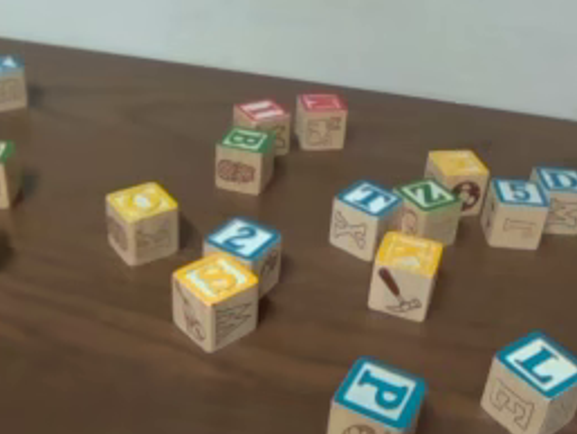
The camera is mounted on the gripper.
Can you tell how far the cube located at [539, 376] is from the camera?
302 mm
Determine whether the cube located at [539, 376] is narrower than 30 mm. Reply YES or NO.
NO
